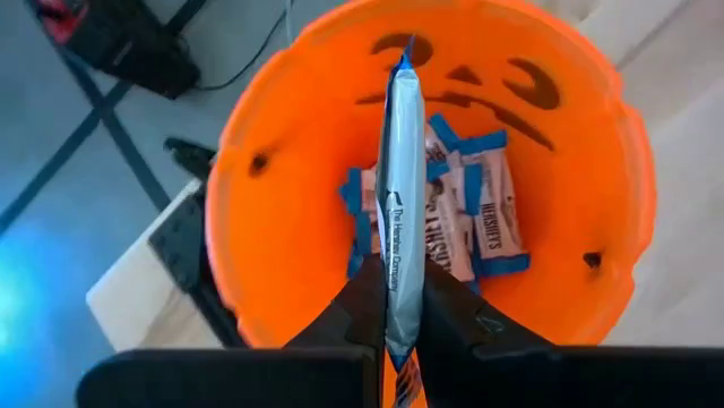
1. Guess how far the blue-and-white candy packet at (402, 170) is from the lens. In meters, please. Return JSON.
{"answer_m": 0.090}
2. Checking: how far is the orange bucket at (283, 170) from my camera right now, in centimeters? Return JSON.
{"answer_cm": 21.0}
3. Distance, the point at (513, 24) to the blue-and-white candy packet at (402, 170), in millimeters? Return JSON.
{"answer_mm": 96}
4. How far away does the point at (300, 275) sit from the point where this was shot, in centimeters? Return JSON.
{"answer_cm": 21.1}
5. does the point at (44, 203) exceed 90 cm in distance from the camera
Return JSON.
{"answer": true}
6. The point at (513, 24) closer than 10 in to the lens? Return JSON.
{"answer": true}
